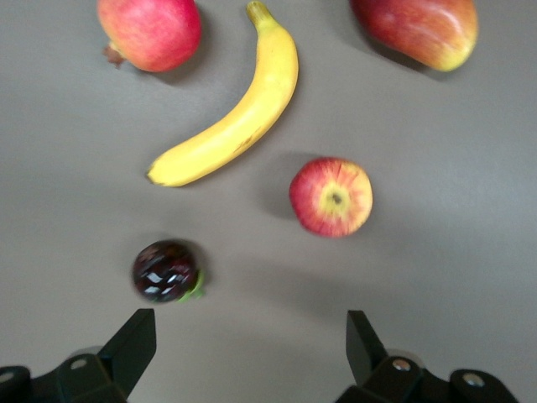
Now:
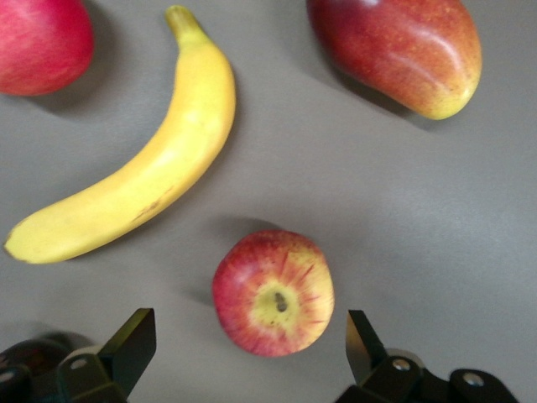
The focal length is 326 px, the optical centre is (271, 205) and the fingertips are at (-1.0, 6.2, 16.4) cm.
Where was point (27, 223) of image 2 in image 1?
[164, 157]
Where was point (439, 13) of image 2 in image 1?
out of view
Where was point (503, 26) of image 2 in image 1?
out of view
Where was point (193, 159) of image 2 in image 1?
[273, 108]
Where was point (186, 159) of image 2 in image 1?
[269, 108]
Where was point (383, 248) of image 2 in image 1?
[406, 173]
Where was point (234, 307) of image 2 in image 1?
[307, 201]
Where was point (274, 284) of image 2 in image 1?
[333, 185]
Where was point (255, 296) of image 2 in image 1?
[320, 193]
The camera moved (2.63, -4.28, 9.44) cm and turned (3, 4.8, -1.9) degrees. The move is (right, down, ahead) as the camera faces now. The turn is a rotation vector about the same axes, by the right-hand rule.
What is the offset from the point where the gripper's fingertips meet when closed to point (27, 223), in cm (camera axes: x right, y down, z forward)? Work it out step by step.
In image 1: (164, 157)
Lens distortion: small
Corrected for the turn = (164, 157) rotated by (-3, -4.8, 1.9) degrees = (135, 169)
Parallax in x = 135 − 27 = 108 px
Pixels from centre = 135 − 271 = -136 px
Depth = (focal length × move right − pixels from centre × move ahead) / parallax = (326 × 2.63 − (-136) × 9.44) / 108 = (857.38 − (-1283.84)) / 108 = 2141.22 / 108 = 19.8 cm
Right of the camera ≈ -15.0 cm
Down from the camera ≈ 1.1 cm
Offset = (right, down, depth) − fingertips = (-15.0, 1.1, 19.8) − (-1.0, 6.2, 16.4) = (-14.0, -5.1, 3.4) cm
Would the fingertips close on that exact spot? no
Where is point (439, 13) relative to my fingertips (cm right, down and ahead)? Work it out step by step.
In image 1: out of view, so can't triangulate
Depth by eye ≈ 17.0 cm
Right of the camera ≈ 8.9 cm
Down from the camera ≈ -10.1 cm
Offset = (right, down, depth) − fingertips = (8.9, -10.1, 17.0) − (-1.0, 6.2, 16.4) = (9.9, -16.3, 0.6) cm
Would the fingertips close on that exact spot? no
